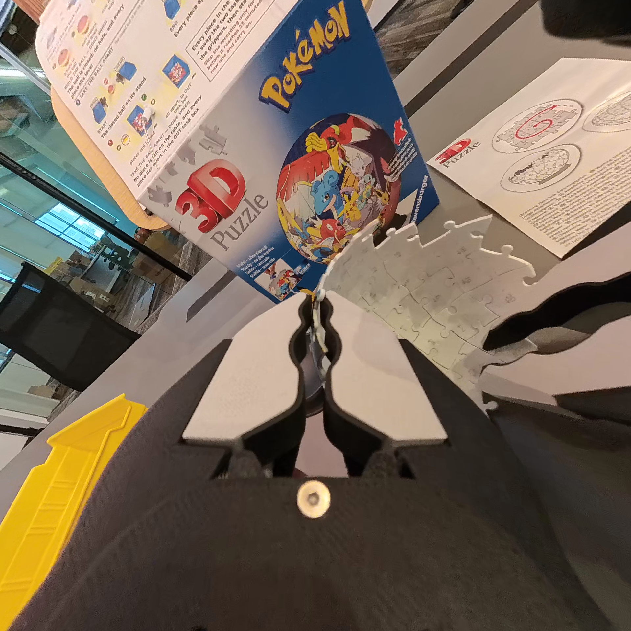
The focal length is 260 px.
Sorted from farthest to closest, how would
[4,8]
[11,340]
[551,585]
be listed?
[4,8] → [11,340] → [551,585]

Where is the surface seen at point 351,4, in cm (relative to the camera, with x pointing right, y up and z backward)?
(2.2, 19.4, -16.5)

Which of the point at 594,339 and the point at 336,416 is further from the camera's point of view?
the point at 594,339

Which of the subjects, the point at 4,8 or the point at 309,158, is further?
the point at 4,8

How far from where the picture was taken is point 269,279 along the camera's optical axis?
0.807ft

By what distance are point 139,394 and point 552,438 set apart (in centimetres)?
60.6

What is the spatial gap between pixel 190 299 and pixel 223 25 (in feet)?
1.53

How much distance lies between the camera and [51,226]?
15.195 feet

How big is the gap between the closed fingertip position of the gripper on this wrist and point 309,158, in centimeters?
12.7

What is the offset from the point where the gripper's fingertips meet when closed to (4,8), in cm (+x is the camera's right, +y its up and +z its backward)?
(-274.3, 269.8, -218.9)

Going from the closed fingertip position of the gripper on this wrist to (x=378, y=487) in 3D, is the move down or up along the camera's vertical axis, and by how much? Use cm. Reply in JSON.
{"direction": "down", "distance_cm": 4.3}

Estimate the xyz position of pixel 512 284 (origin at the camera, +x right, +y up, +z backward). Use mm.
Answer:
(118, 19, -159)

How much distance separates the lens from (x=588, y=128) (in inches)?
8.31

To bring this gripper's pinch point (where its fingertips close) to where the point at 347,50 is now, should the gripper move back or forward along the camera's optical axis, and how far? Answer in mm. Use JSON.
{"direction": "forward", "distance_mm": 34}

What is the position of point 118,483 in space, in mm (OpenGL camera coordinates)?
(-41, -35, -55)

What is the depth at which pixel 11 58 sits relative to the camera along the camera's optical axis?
253.9 cm

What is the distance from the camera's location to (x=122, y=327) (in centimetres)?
98.8

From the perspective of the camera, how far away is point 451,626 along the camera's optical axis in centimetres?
3.6

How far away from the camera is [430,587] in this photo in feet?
0.13

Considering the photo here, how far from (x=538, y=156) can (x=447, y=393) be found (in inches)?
10.77

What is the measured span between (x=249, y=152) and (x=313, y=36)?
78 millimetres

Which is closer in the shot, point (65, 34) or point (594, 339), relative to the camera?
point (594, 339)

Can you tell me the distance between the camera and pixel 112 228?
4.930ft

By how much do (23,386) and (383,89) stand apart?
5.87 metres

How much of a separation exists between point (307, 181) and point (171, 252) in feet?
14.33

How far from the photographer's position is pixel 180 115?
0.902 feet

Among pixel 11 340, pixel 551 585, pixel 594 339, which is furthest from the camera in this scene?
pixel 11 340
